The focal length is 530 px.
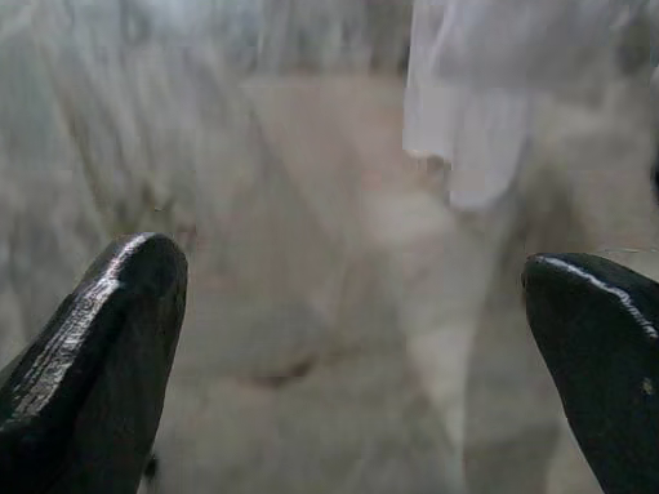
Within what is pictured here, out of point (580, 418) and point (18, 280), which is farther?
point (18, 280)

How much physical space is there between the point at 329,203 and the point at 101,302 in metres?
0.76

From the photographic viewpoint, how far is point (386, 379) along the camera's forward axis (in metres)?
0.70

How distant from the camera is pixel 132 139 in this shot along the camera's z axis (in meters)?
0.92

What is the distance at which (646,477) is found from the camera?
0.227ft

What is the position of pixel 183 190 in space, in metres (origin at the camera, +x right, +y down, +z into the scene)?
(-0.243, -0.094, 0.868)

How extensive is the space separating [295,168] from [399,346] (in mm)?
329

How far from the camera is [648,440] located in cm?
6.9

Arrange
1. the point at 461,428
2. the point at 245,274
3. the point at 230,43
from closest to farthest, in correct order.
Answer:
the point at 461,428
the point at 245,274
the point at 230,43

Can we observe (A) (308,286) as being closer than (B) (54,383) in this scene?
No

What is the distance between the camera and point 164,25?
100.9 cm

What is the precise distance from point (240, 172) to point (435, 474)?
53.2 centimetres

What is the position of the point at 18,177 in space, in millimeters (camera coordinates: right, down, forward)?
(-564, -126, 938)

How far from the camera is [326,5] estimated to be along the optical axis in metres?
0.95

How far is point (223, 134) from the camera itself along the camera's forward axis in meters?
0.89

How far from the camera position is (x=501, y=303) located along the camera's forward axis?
0.72m

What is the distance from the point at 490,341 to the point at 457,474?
0.561 ft

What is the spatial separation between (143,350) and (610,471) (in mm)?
70

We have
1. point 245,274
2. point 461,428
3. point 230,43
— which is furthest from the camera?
point 230,43

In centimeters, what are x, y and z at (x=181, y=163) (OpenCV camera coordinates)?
(-25.3, -14.3, 88.7)

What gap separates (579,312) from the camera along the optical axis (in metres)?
0.08

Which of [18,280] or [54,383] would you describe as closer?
[54,383]

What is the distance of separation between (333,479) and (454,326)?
25.2cm
